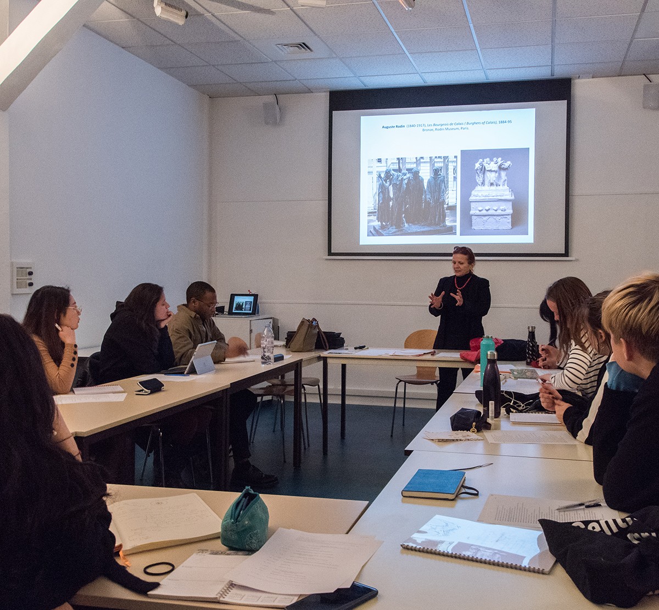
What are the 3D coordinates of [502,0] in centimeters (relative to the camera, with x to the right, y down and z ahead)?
(119, -209, 473)

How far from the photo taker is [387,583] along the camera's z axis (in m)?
1.25

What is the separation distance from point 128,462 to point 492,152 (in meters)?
4.99

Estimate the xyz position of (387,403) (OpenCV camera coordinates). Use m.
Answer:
(0.60, 1.01, 7.06)

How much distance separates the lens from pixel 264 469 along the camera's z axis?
15.1ft

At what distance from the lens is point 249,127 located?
7.38 m

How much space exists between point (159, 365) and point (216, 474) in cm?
73

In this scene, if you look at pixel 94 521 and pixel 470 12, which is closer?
pixel 94 521

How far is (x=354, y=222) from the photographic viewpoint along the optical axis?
7.08 meters

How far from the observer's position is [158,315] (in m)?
3.85

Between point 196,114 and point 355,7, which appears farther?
point 196,114

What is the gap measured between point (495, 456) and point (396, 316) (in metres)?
4.89

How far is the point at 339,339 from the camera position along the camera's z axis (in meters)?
5.56

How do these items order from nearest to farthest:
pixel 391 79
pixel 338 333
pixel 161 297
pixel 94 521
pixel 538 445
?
1. pixel 94 521
2. pixel 538 445
3. pixel 161 297
4. pixel 338 333
5. pixel 391 79

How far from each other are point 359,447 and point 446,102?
358 centimetres

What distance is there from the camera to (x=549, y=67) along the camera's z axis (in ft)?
20.3

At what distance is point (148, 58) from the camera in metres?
6.07

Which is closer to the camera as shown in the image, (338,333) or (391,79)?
(338,333)

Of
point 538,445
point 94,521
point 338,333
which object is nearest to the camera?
point 94,521

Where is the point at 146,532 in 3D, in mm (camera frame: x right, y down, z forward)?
(-401, 498, 1510)

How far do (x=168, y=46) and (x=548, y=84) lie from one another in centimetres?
351

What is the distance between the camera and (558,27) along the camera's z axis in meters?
5.22

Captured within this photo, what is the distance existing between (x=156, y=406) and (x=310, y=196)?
15.2 ft
